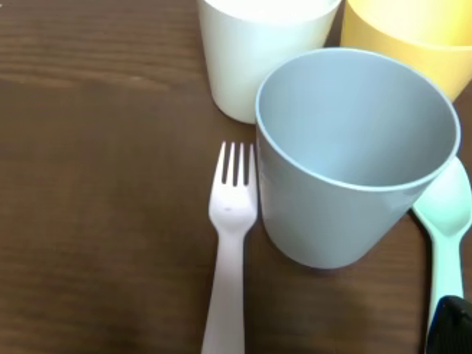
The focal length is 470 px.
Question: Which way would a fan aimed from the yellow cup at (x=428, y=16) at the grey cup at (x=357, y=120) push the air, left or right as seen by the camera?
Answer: left

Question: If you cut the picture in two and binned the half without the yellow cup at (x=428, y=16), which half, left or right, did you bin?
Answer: left

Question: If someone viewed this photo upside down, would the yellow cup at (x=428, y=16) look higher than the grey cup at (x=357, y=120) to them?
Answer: no

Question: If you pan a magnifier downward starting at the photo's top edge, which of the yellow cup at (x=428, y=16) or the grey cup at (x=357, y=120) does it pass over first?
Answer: the yellow cup

